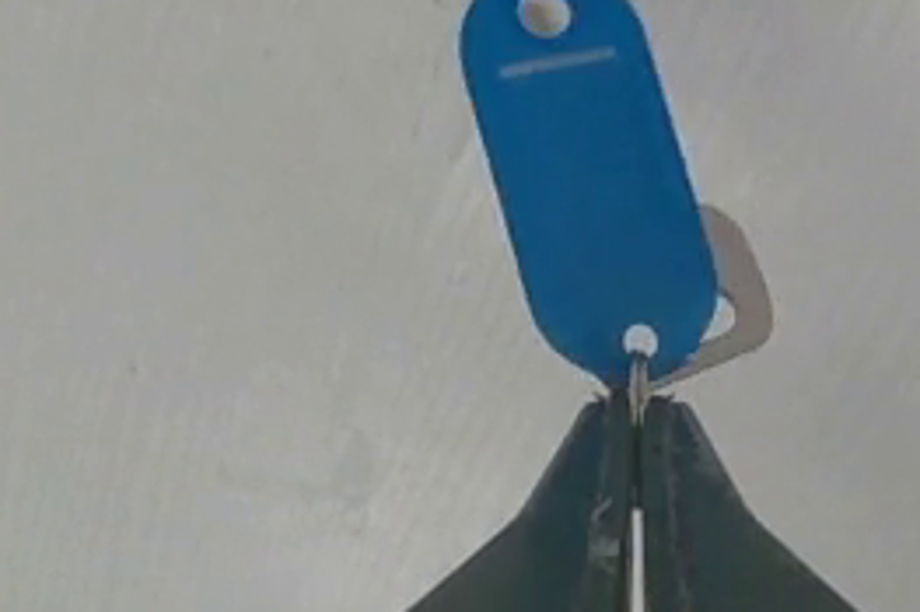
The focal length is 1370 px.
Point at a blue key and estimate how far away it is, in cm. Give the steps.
Pixel: (568, 103)
Opposite edges: (497, 194), (676, 144)
Apparent size = √((676 − 497)² + (194 − 144)²) = 186 px
Real size ≈ 2.1 cm
Distance from the camera = focal length × real size ÷ apparent size = 1370 × 2.1 ÷ 186 = 15.5 cm
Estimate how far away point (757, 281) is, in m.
0.272
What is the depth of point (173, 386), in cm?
29.6
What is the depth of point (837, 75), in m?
0.252
